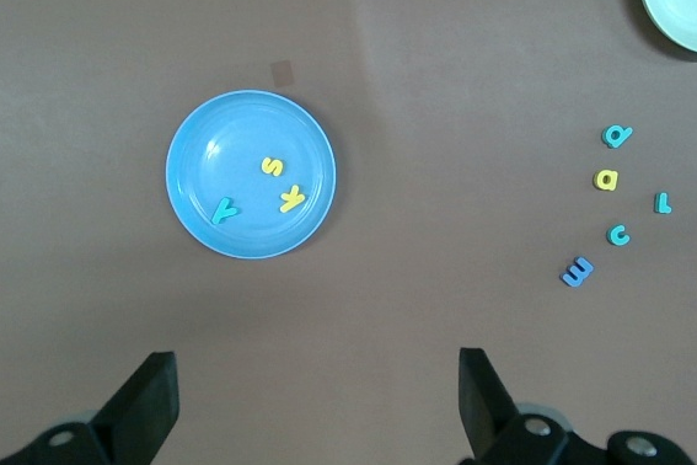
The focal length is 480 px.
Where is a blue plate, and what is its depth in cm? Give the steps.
Position in the image: (230, 142)
Edges: (166, 174), (334, 174)
Apparent size = 334 − 166 = 168 px
Real size ≈ 19.6 cm
Depth = focal length × real size ÷ apparent size = 480 × 19.6 ÷ 168 = 56.0 cm
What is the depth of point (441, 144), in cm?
58.1
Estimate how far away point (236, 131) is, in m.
0.568
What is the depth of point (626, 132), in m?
0.577
